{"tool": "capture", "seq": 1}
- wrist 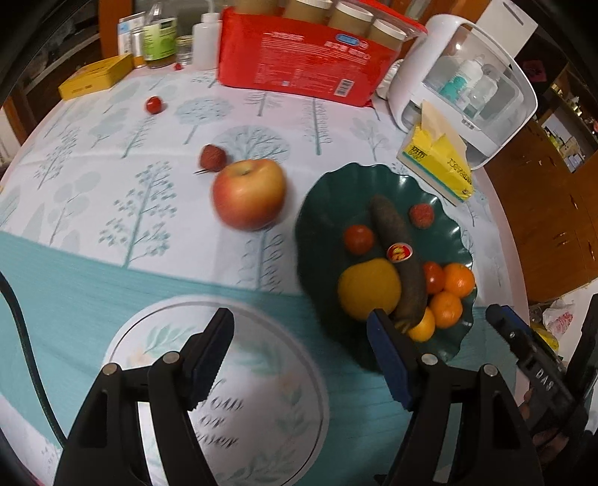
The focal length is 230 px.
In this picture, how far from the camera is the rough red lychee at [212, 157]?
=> approximately 0.208 m
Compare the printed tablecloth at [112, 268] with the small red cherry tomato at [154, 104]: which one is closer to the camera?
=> the printed tablecloth
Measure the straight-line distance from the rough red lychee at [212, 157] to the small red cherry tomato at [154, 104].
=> approximately 0.170 m
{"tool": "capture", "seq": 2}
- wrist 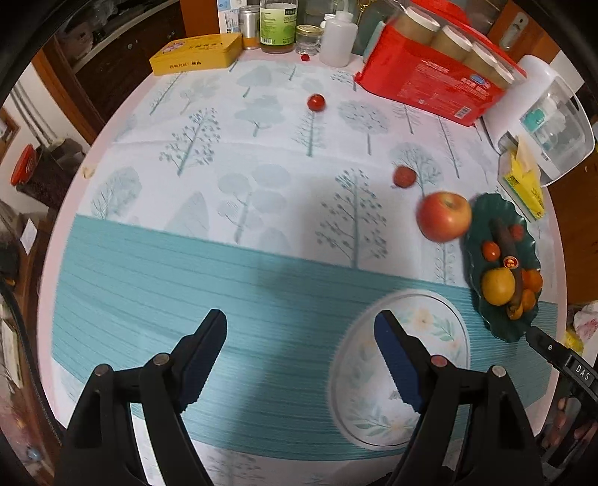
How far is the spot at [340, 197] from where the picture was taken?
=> approximately 0.264 m
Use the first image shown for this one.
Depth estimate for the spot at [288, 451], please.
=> approximately 0.144 m
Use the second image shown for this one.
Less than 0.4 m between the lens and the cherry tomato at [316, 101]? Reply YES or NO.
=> YES
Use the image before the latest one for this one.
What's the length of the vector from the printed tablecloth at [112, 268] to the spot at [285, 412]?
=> approximately 0.201 m
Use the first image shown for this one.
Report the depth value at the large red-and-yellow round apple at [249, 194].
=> approximately 0.168 m
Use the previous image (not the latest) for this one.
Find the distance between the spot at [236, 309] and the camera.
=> approximately 0.184 m
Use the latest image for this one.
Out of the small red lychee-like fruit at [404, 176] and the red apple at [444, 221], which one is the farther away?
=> the small red lychee-like fruit
